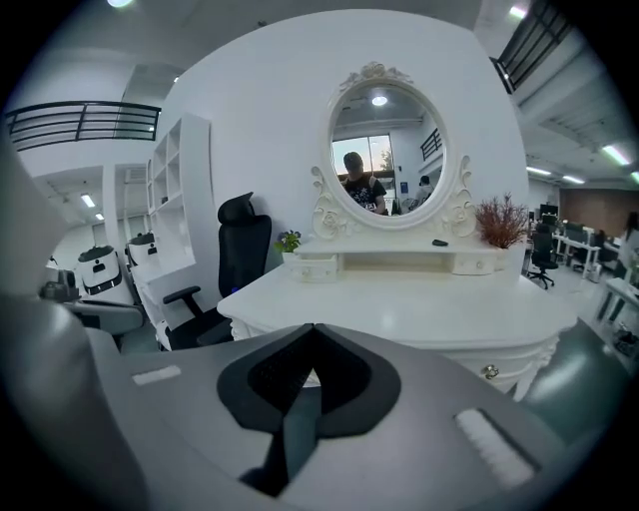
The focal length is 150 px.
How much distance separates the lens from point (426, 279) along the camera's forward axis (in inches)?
15.63

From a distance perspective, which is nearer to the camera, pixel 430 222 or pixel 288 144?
pixel 430 222

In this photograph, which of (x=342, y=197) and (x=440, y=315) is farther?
(x=342, y=197)

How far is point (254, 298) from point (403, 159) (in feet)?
2.36

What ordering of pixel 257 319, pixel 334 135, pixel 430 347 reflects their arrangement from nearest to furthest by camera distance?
pixel 430 347
pixel 257 319
pixel 334 135

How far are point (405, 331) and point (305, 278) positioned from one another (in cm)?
32.9

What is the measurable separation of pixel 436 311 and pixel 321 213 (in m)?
0.51

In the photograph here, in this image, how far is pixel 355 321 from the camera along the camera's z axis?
285 mm

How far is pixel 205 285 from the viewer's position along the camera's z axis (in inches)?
36.63

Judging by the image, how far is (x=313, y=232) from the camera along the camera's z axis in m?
0.66

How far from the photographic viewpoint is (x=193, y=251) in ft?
2.84

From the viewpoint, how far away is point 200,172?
869 mm

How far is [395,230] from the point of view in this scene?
521mm

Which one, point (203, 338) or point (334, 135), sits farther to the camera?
point (334, 135)

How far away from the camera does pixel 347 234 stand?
0.60 m

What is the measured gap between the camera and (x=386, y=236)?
540 millimetres

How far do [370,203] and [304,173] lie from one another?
35.5 cm

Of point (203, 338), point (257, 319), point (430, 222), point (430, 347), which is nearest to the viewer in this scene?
point (430, 347)

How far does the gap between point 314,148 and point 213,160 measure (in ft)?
2.84

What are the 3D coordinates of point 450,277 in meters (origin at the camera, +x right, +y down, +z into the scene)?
(0.415, 0.080, 0.379)

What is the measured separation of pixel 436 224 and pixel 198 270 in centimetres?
136.1

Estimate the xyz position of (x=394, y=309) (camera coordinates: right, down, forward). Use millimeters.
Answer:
(169, 126, 299)

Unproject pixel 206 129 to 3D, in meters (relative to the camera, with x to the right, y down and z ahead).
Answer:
(-0.885, -0.979, 0.828)
